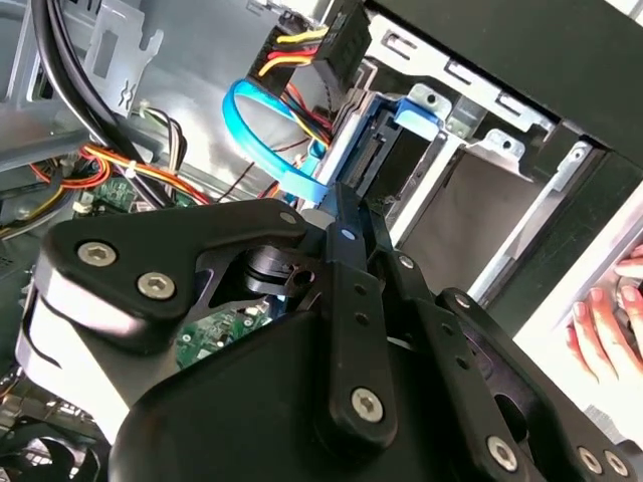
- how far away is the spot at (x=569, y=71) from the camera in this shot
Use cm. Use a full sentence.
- From where the picture was taken, the spot at (x=569, y=71) is about 13.2 cm away.
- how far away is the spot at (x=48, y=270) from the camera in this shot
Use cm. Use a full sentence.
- From where the picture was taken, the spot at (x=48, y=270) is about 6.6 cm away.
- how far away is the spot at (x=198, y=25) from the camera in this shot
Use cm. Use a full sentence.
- From where the picture was taken, the spot at (x=198, y=25) is about 28.0 cm away.
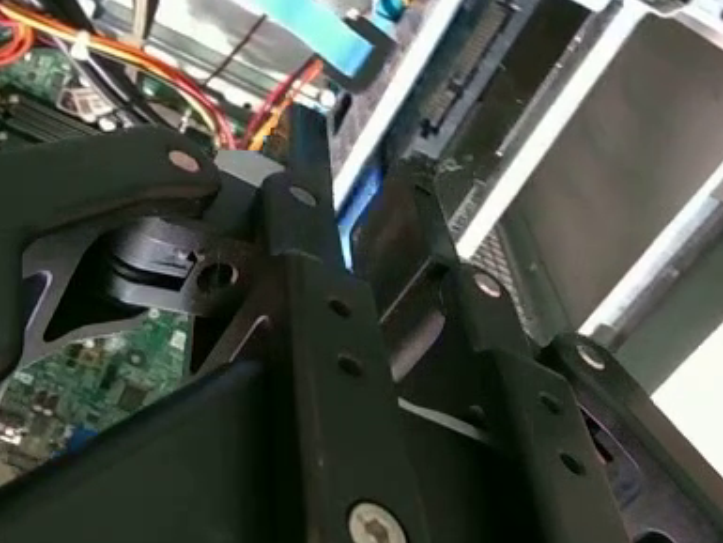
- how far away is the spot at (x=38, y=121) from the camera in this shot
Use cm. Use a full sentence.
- From where the picture was taken, the spot at (x=38, y=121) is about 32.9 cm away.
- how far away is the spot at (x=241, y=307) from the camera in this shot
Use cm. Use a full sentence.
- From where the picture was taken, the spot at (x=241, y=307) is about 10.5 cm away.
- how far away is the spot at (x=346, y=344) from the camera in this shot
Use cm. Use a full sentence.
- From where the picture was taken, the spot at (x=346, y=344) is about 8.7 cm away.
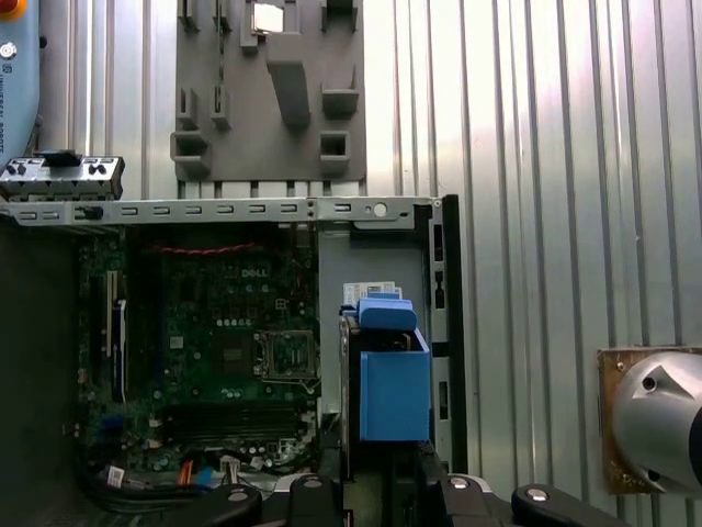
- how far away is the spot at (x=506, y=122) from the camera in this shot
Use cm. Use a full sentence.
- From where the picture was taken, the spot at (x=506, y=122) is about 49.1 cm away.
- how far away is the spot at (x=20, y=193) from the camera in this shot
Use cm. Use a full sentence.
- From where the picture was taken, the spot at (x=20, y=193) is about 33.7 cm away.
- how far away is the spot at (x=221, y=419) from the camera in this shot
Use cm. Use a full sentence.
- From where the picture was taken, the spot at (x=221, y=419) is about 43.8 cm away.
